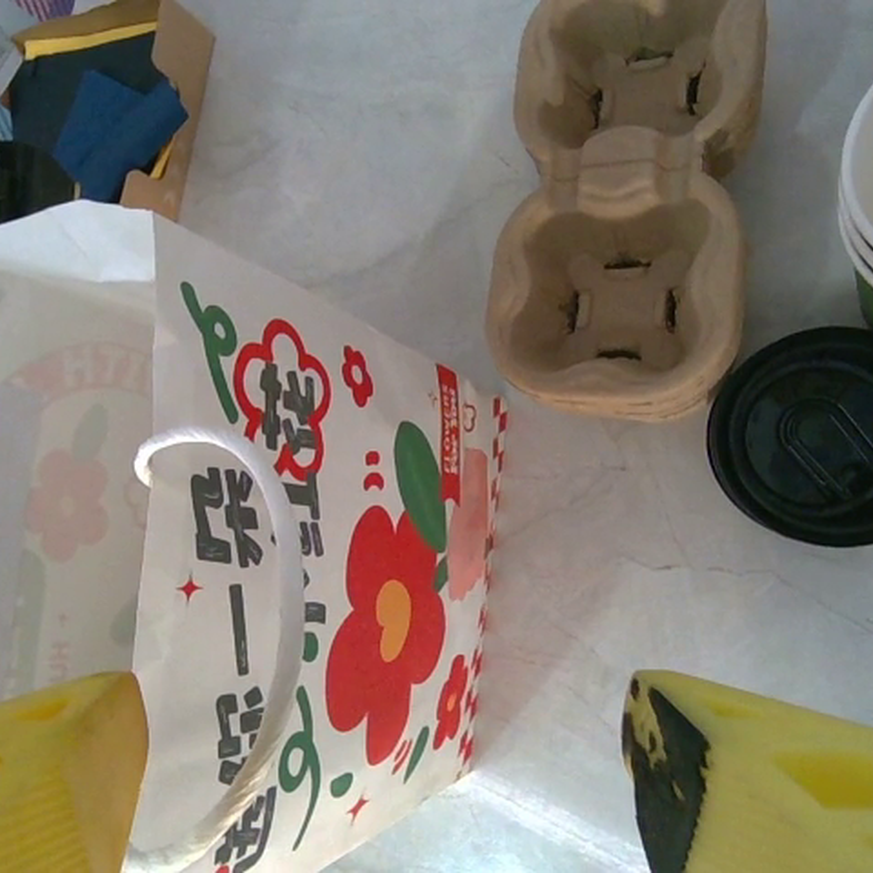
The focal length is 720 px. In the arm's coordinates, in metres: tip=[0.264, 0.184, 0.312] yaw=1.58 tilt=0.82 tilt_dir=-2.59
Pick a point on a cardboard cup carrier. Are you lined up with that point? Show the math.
Cardboard cup carrier: pixel (626, 200)
Going straight down, the gripper lands at: (676, 627)
Gap right in the picture ≈ 0.007 m (measured in the arm's xy plane; from this camera angle, the point appears left of the landing spot)
Gap up in the picture ≈ 0.185 m
Picture right, in the arm's axes = (cos(yaw), sin(yaw)) = (cos(1.58), sin(1.58)) = (-0.009, 1.000)
Picture up, in the arm's axes = (-sin(yaw), cos(yaw)) = (-1.000, -0.009)
Move = gap right · picture right + gap up · picture up = 0.007 · (-0.009, 1.000) + 0.185 · (-1.000, -0.009) = (-0.185, 0.005) m
Target = tip + move = (0.264, 0.184) + (-0.185, 0.005) = (0.079, 0.189) m
Length of the move = √((-0.185)² + 0.005²) = 0.185 m
Lined up (within 0.02 m)? 0.185 ≥ 0.02, so no
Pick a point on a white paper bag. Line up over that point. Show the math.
White paper bag: pixel (253, 546)
Going straight down, the gripper lands at: (676, 627)
Gap right in the picture ≈ -0.081 m
Gap up in the picture ≈ 0.029 m
Picture right, in the arm's axes = (cos(yaw), sin(yaw)) = (cos(1.58), sin(1.58)) = (-0.009, 1.000)
Picture up, in the arm's axes = (-sin(yaw), cos(yaw)) = (-1.000, -0.009)
Move = gap right · picture right + gap up · picture up = -0.081 · (-0.009, 1.000) + 0.029 · (-1.000, -0.009) = (-0.028, -0.081) m
Target = tip + move = (0.264, 0.184) + (-0.028, -0.081) = (0.236, 0.103) m
Length of the move = √((-0.028)² + (-0.081)²) = 0.086 m
Lined up already (within 0.02 m)? 0.086 ≥ 0.02, so no
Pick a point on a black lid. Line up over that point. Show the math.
Black lid: pixel (835, 433)
Going straight down, the gripper lands at: (676, 627)
Gap right in the picture ≈ 0.076 m
Gap up in the picture ≈ 0.081 m
Picture right, in the arm's axes = (cos(yaw), sin(yaw)) = (cos(1.58), sin(1.58)) = (-0.009, 1.000)
Picture up, in the arm's axes = (-sin(yaw), cos(yaw)) = (-1.000, -0.009)
Move = gap right · picture right + gap up · picture up = 0.076 · (-0.009, 1.000) + 0.081 · (-1.000, -0.009) = (-0.082, 0.075) m
Target = tip + move = (0.264, 0.184) + (-0.082, 0.075) = (0.182, 0.259) m
Length of the move = √((-0.082)² + 0.075²) = 0.111 m
Lined up already (within 0.02 m)? 0.111 ≥ 0.02, so no
